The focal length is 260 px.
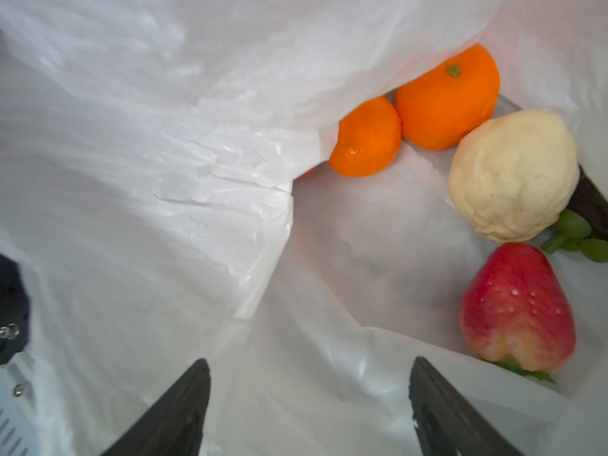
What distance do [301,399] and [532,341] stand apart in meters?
0.158

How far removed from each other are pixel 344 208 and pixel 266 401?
15.9cm

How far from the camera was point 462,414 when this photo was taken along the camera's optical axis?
0.065 metres

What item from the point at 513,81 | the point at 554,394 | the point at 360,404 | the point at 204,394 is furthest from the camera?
the point at 513,81

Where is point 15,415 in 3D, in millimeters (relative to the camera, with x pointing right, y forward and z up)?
(-258, 237, -158)

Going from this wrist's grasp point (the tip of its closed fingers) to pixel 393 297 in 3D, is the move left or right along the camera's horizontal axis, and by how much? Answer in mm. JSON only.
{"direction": "right", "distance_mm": 70}

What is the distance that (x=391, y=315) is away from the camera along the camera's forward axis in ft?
0.650

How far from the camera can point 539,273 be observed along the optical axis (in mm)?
153

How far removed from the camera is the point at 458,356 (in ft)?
0.555

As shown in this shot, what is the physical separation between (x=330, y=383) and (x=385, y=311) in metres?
0.067

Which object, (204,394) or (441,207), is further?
(441,207)

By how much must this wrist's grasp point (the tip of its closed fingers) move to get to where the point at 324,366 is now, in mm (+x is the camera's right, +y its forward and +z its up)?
(14, 103, -51)

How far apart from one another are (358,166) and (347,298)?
9.8 cm

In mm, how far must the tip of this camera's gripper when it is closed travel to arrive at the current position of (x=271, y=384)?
132

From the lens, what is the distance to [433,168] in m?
0.213

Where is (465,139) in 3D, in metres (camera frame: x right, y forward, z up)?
(0.115, 0.178, 0.059)

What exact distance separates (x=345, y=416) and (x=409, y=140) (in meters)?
0.212

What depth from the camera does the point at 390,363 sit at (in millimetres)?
180

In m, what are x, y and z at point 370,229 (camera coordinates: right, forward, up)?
(0.057, 0.213, -0.001)

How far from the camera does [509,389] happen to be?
0.150 meters

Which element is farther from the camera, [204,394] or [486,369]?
[486,369]

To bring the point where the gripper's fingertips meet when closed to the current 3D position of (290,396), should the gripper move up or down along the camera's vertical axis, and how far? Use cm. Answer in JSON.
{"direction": "down", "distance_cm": 7.4}

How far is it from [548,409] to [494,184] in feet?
0.414

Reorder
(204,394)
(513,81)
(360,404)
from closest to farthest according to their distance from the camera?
(204,394) < (360,404) < (513,81)

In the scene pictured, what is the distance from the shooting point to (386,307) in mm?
200

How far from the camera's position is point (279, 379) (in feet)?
0.672
